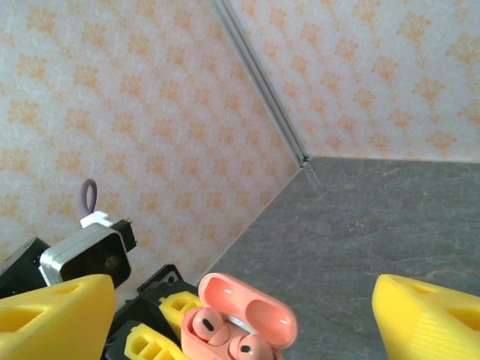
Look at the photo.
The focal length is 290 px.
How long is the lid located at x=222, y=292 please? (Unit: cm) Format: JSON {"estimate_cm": 5.9}
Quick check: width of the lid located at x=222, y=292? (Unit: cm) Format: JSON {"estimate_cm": 1.9}
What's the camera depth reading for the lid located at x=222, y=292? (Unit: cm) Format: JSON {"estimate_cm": 16.6}
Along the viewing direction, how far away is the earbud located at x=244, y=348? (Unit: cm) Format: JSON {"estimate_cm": 14.4}
